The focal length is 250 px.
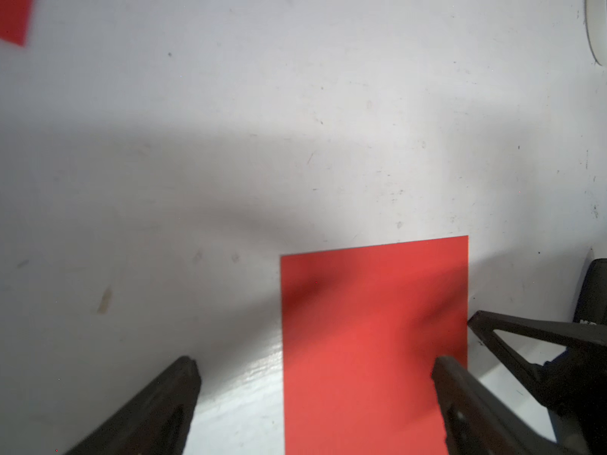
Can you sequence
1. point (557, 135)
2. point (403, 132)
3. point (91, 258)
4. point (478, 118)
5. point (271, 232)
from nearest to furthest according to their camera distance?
1. point (91, 258)
2. point (271, 232)
3. point (403, 132)
4. point (478, 118)
5. point (557, 135)

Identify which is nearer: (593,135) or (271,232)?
(271,232)

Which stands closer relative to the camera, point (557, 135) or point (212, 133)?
point (212, 133)

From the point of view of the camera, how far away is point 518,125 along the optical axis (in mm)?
202

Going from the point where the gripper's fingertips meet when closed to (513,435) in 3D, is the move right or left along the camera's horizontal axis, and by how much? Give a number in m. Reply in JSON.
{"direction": "right", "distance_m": 0.045}

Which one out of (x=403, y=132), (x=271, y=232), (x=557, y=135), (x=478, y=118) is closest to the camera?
(x=271, y=232)

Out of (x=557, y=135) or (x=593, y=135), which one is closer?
(x=557, y=135)

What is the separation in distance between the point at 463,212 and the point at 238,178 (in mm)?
153

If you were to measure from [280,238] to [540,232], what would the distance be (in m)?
0.262

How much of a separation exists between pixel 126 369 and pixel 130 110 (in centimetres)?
8.1

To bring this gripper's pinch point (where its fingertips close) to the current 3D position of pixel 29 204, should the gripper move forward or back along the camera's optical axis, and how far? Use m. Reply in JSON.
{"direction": "back", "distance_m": 0.019}

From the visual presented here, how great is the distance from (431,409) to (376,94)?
18.6 cm

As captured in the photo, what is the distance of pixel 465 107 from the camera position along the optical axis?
16.8cm

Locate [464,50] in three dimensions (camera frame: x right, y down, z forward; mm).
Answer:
(109, -112, 164)

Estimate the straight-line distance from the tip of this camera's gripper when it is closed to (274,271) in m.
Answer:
0.039

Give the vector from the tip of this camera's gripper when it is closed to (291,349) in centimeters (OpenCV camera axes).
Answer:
(-1.0, 0.3, 2.1)

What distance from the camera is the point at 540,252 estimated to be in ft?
0.761

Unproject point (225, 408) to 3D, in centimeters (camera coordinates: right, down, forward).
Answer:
(-3.1, 6.8, 10.6)

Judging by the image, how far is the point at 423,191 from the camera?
0.151 meters

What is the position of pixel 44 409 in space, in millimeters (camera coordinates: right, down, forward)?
(-78, 51, 82)

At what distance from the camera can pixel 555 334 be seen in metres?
0.155

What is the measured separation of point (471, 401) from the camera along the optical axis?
0.234 feet

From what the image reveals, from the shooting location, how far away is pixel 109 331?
0.287 ft

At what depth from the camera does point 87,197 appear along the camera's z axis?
0.082 meters

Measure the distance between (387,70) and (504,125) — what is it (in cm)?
12.7

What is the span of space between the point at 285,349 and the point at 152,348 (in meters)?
0.052

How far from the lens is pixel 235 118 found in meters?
0.100
